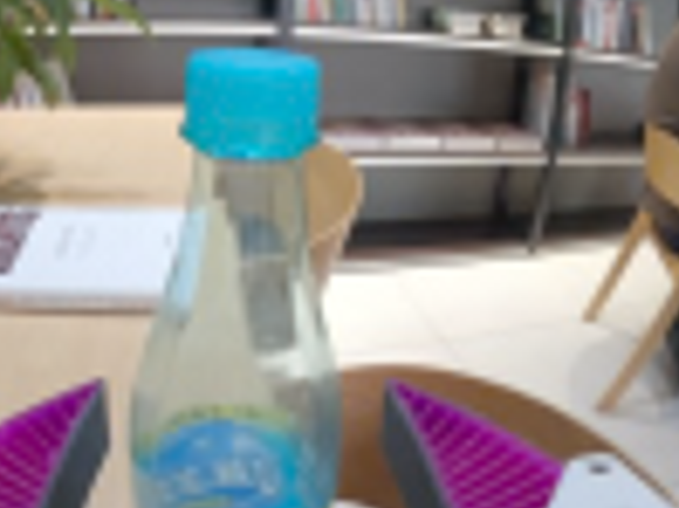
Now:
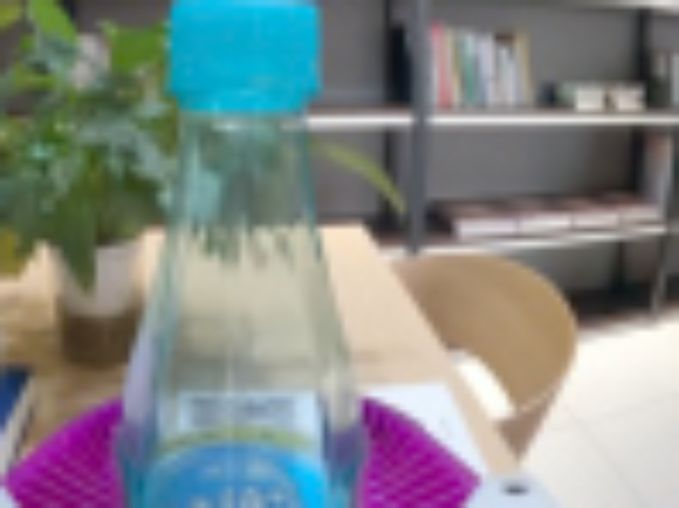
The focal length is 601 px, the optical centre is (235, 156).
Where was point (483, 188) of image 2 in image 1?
[349, 103]
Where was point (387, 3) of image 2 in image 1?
out of view
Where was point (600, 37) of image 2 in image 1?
out of view
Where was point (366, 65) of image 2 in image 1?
out of view
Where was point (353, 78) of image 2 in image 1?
out of view
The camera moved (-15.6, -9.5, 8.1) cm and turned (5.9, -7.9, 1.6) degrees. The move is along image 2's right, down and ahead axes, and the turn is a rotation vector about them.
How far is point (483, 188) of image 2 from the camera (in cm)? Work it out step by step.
Same point in image 1: (349, 103)
Lens distortion: too large to triangulate
Depth by eye ≈ 212.9 cm
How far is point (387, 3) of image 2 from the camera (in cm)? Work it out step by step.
Same point in image 1: out of view, so can't triangulate
Depth by eye ≈ 194.3 cm
